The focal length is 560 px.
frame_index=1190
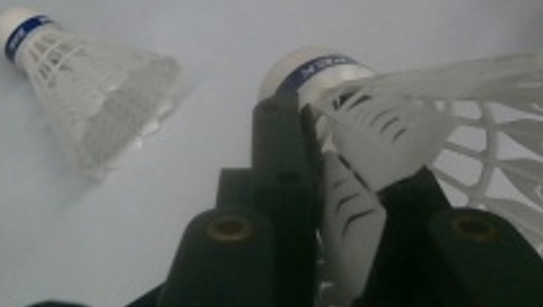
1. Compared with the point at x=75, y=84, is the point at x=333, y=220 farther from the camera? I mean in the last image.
no
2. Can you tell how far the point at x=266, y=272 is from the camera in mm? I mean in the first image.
It's 66 mm away.
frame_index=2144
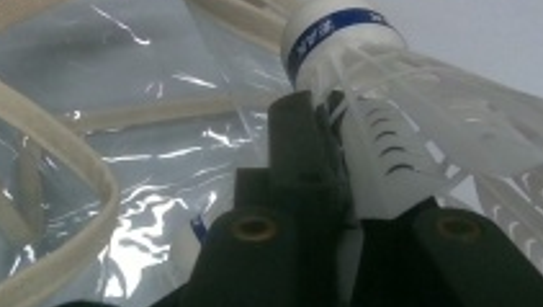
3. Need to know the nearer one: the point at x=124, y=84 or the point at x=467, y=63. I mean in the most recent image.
The closer one is the point at x=124, y=84.
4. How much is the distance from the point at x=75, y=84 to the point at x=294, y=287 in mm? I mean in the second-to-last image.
161 mm or so.
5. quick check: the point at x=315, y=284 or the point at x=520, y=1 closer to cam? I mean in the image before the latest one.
It's the point at x=315, y=284.
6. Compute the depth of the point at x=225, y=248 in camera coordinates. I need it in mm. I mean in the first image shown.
It's 70 mm away.
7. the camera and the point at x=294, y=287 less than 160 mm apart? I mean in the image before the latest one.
yes
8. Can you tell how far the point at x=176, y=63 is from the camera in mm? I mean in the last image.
I'd say 316 mm.
